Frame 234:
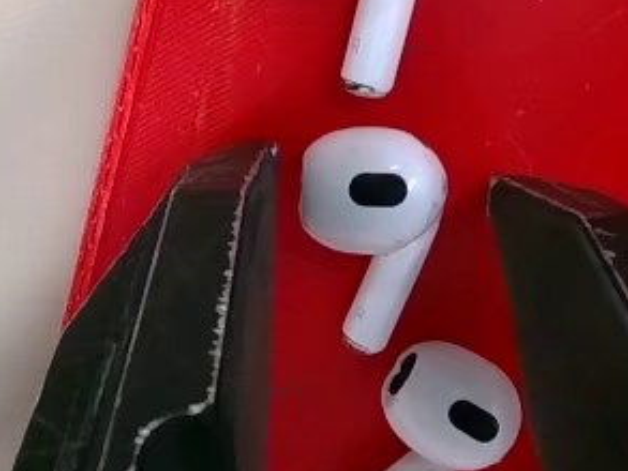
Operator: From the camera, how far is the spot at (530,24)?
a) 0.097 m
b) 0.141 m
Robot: a) 0.097 m
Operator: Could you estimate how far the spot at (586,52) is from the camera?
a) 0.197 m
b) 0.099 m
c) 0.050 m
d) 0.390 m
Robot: b) 0.099 m
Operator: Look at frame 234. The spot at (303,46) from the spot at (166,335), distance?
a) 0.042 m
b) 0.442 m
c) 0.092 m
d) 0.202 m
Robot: a) 0.042 m
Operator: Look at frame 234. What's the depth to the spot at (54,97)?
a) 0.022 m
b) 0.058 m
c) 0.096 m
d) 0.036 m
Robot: c) 0.096 m
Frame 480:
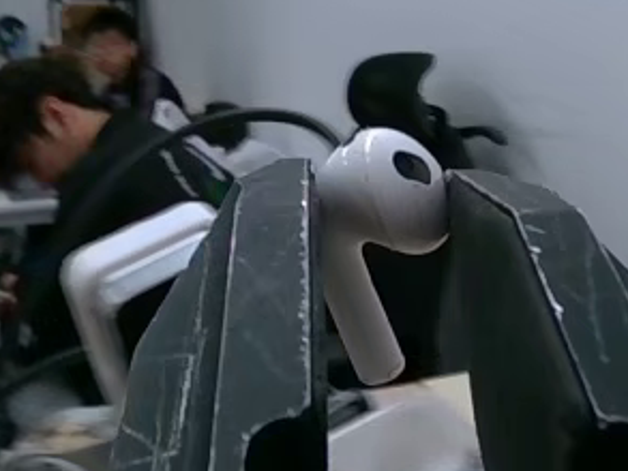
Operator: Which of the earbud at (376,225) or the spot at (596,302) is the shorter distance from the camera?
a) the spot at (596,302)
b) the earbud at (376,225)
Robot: a) the spot at (596,302)
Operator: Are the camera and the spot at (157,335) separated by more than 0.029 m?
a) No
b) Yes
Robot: b) Yes
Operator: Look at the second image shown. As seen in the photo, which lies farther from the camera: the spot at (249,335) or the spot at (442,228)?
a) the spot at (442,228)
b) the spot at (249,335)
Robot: a) the spot at (442,228)
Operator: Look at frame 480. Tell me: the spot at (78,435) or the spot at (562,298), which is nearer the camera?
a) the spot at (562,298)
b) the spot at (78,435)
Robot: a) the spot at (562,298)
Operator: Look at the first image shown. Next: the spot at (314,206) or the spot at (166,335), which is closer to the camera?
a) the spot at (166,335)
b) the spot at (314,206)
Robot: a) the spot at (166,335)
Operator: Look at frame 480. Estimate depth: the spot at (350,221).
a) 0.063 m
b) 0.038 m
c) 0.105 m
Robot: c) 0.105 m
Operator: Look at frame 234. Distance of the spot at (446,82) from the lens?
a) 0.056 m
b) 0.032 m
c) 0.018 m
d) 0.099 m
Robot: d) 0.099 m
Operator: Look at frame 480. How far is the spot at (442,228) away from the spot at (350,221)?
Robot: 0.011 m
